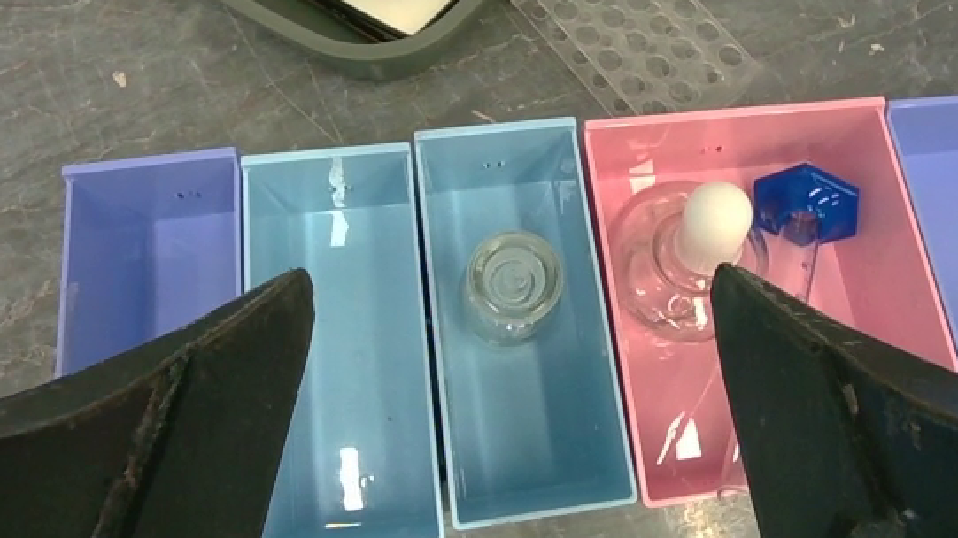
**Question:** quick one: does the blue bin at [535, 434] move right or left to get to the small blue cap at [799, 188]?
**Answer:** Right

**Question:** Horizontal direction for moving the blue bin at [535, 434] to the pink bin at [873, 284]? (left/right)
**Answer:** Right

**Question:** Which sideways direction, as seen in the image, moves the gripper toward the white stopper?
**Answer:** Right

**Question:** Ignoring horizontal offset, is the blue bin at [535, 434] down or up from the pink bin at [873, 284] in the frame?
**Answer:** Down

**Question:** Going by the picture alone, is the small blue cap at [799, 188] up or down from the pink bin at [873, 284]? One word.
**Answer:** Up

